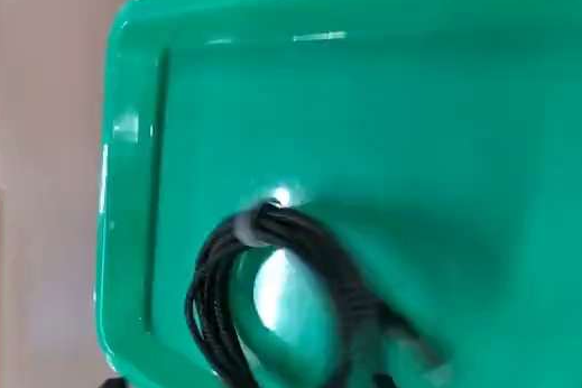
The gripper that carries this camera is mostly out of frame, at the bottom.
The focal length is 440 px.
The side offset from the fingertips to the green tray at <436, 104> works out to 3.1 inches right.
